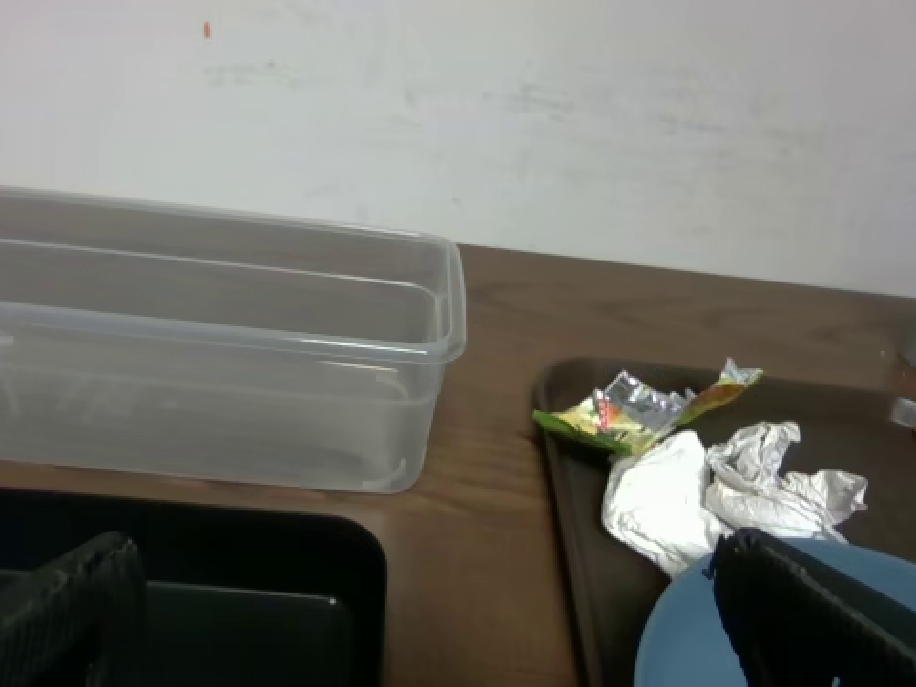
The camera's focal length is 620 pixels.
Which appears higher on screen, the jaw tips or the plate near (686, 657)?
The jaw tips.

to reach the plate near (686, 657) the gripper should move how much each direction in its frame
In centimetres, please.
10.1 cm right, 14.0 cm down and 8.9 cm forward.

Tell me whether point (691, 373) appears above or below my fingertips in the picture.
Above.

